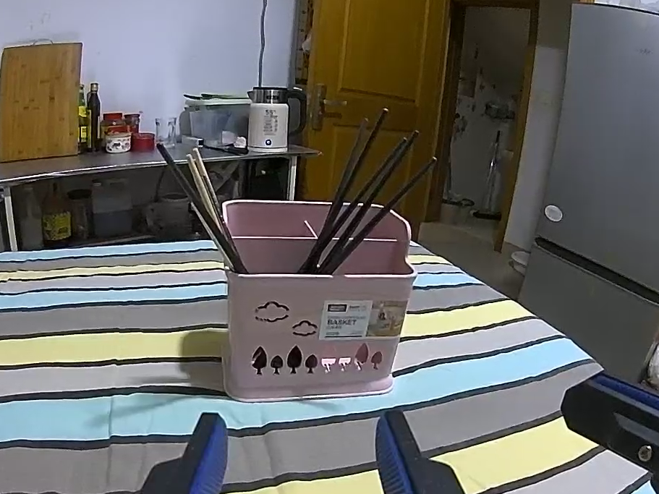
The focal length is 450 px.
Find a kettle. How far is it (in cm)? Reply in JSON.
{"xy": [278, 107], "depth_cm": 142.3}
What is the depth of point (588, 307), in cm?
110.7
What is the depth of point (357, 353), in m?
0.356
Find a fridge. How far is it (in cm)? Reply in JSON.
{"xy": [632, 189], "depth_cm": 92.0}
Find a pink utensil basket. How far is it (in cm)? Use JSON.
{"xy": [303, 335], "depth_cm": 33.8}
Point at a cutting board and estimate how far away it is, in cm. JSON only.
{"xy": [37, 94], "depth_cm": 125.4}
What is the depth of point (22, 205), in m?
1.295
